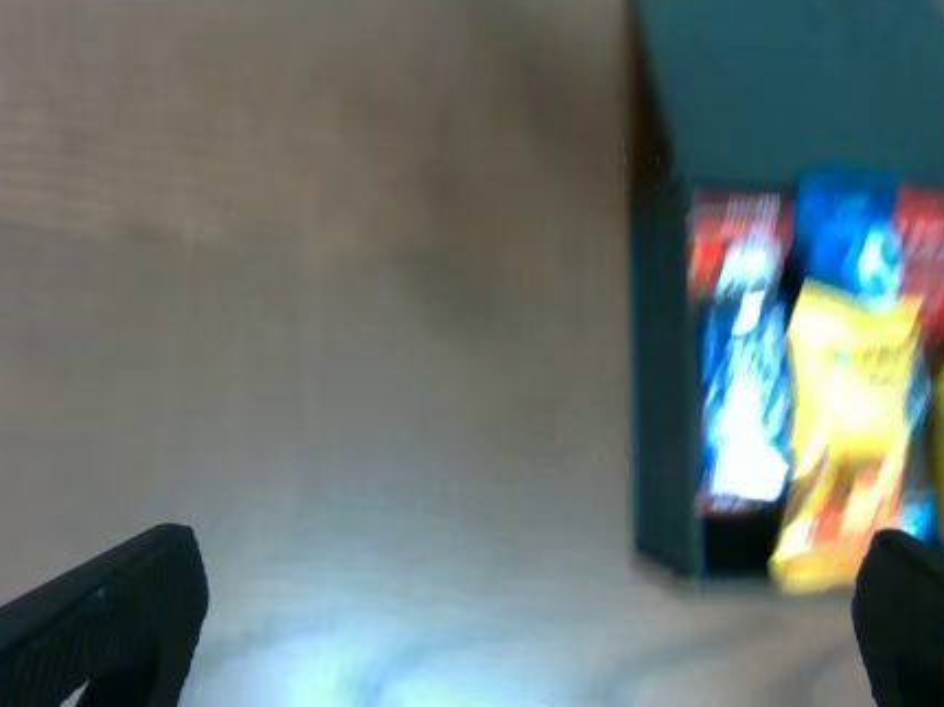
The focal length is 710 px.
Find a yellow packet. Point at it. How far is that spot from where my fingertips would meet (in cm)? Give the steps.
Where the fingertips would meet: pixel (517, 566), depth ≈ 9.5 cm
Yellow packet: pixel (853, 344), depth ≈ 30.6 cm
Forward = object depth − fingertip depth = 30.6 − 9.5 = 21.1 cm
Right of the fingertips ≈ 14.3 cm
Down from the fingertips ≈ -2.1 cm
Total distance = √(forward² + right² + down²) = √(21.1² + 14.3² + (-2.1)²) = 25.6 cm
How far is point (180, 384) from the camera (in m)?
0.348
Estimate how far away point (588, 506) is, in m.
0.364
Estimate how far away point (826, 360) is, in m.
0.302
